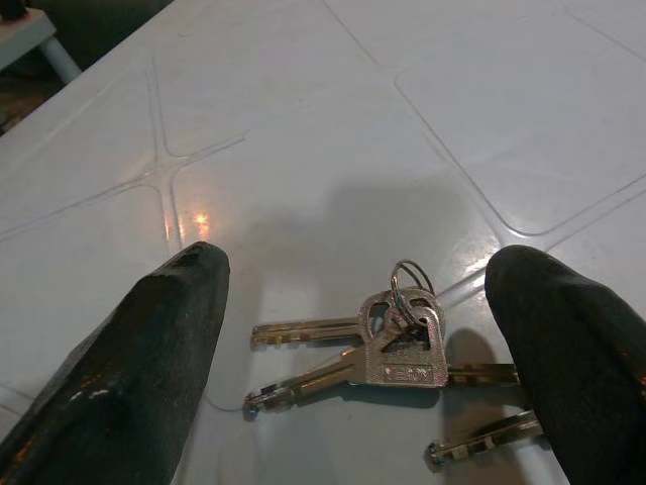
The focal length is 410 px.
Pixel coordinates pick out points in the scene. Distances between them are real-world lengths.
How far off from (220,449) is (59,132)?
18.5 centimetres

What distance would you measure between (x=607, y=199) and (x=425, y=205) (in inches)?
2.54

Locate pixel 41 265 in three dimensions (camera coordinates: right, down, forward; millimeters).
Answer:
(-108, 10, 155)

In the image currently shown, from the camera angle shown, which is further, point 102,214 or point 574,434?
point 102,214

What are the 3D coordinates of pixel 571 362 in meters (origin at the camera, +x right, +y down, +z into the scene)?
(0.042, 0.021, 0.068)

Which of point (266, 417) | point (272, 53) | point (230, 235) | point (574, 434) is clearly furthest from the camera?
point (272, 53)

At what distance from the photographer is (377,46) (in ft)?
0.751

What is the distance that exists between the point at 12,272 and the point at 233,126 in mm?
109

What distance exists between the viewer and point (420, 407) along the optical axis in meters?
0.107

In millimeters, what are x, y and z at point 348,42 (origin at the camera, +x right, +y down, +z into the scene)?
(15, -114, 235)

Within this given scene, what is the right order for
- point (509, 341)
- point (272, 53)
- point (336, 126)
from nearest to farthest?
point (509, 341), point (336, 126), point (272, 53)

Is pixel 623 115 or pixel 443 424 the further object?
pixel 623 115

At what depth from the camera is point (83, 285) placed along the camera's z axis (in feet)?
0.481

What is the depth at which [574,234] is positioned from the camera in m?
0.138

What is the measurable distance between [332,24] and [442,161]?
0.138m

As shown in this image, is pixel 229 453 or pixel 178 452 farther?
pixel 229 453

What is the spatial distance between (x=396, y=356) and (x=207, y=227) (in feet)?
0.290

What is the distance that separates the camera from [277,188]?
0.167 metres

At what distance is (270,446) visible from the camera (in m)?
0.107

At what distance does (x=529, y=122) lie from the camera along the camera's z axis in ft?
0.577

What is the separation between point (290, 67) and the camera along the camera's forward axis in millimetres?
225

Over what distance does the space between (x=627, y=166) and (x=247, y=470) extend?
0.555 feet

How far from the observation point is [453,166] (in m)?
0.164
